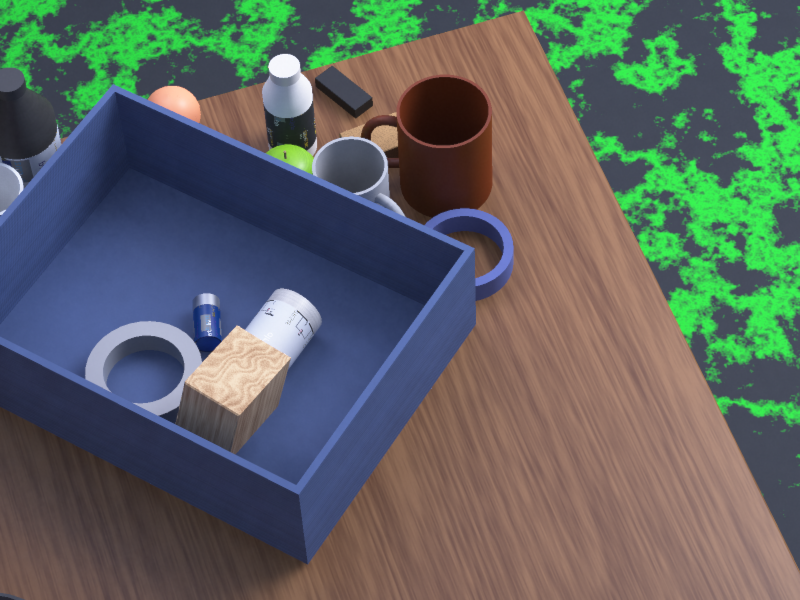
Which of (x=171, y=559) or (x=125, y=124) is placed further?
(x=125, y=124)

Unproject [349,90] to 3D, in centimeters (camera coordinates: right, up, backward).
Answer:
(-5.1, 21.1, -256.5)

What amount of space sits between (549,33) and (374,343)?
47.00 inches

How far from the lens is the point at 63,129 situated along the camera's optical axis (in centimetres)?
342.7

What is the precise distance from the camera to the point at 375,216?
2.350m

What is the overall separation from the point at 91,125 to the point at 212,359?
307mm

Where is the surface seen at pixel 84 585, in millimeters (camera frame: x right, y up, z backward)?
(-280, -253, -2260)

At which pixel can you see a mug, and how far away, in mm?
[442,123], 2502 mm

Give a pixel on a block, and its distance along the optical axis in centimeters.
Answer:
[233,390], 223.0 centimeters

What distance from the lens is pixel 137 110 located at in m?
2.439

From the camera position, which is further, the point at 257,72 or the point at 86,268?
the point at 257,72

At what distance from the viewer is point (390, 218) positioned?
233.8 centimetres

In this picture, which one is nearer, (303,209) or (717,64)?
(303,209)

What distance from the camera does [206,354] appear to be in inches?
94.36

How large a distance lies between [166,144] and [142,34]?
3.585ft

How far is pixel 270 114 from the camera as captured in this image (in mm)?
2477

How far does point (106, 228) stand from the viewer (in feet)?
8.162

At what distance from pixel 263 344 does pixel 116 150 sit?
1.069ft

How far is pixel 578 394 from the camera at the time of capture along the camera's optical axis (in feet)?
7.741
